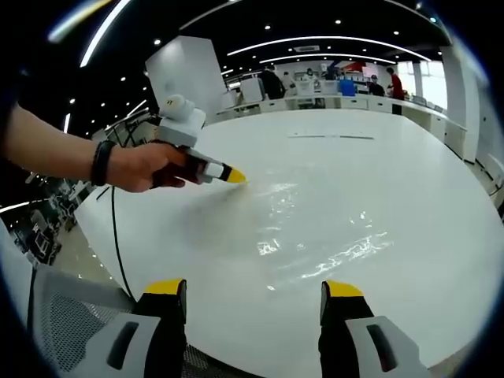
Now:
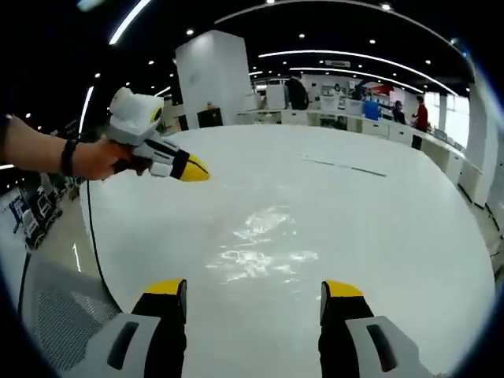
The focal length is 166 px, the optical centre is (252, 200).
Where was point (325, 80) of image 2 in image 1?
[297, 67]
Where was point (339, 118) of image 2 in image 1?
[317, 101]
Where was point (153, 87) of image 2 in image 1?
[128, 103]
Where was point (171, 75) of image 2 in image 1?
[144, 88]
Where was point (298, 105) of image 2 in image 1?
[275, 95]
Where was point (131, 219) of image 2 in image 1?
[137, 220]
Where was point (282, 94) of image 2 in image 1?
[257, 86]
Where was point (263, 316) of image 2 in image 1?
[303, 268]
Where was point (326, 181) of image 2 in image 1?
[320, 149]
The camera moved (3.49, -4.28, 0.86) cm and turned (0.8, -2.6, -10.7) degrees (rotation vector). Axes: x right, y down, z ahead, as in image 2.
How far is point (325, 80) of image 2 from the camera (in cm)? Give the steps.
In image 1: (297, 67)
Lens distortion: too large to triangulate
Depth: about 313.5 cm
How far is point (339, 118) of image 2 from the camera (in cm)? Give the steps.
In image 1: (317, 101)
Lens distortion: too large to triangulate
Depth: about 281.0 cm
